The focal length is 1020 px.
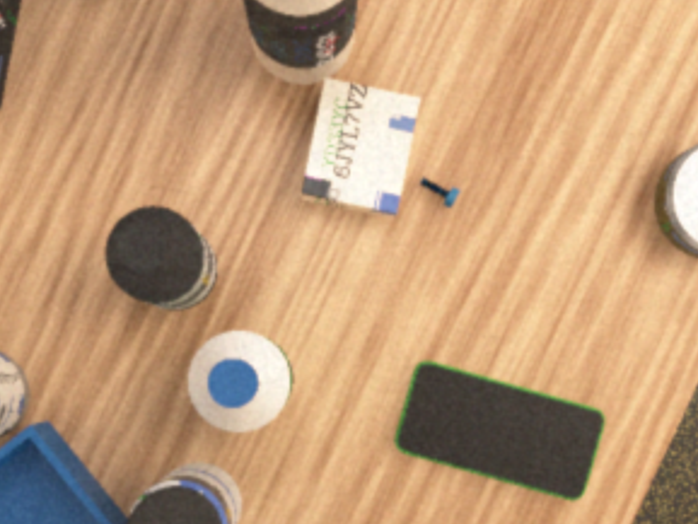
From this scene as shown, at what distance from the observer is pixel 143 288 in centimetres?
64.0

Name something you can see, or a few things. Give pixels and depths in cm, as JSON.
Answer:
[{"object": "box", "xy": [361, 148], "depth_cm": 74.1}]

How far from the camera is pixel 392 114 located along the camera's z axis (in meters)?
0.74

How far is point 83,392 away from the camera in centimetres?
74.5

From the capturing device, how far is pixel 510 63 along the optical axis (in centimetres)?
77.8
